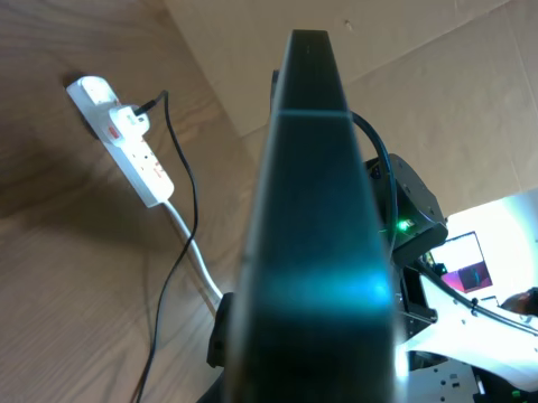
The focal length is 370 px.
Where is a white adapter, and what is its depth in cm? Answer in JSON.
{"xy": [120, 128], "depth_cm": 49.9}
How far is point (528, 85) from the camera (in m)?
0.752
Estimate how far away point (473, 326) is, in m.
0.317
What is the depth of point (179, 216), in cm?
60.9
